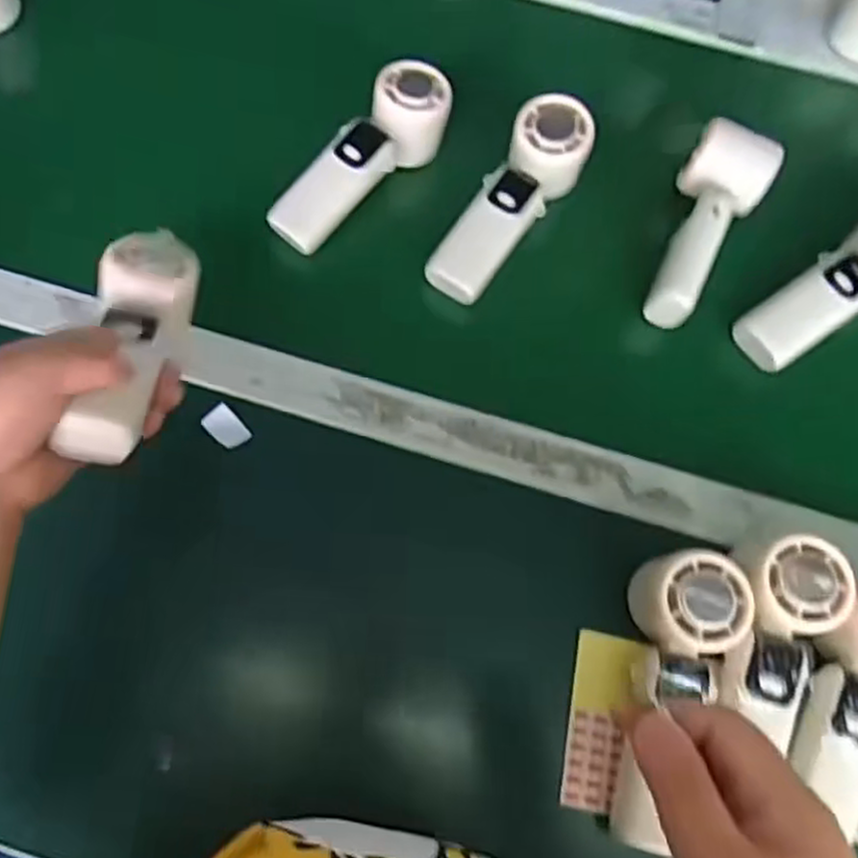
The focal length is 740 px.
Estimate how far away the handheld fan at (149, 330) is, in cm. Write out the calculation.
Endpoints: (163, 228), (96, 465)
Actual size ≈ 14.0 cm
Size in pixels = √((163 - 96)² + (465 - 228)²) = 246 px
Depth = focal length · actual size / size in pixels = 740 · 14.0 / 246 = 42.1 cm
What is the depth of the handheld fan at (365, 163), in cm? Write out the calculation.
Endpoints: (440, 71), (297, 251)
Actual size ≈ 17.1 cm
Size in pixels = √((440 - 297)² + (251 - 71)²) = 230 px
Depth = focal length · actual size / size in pixels = 740 · 17.1 / 230 = 55.0 cm
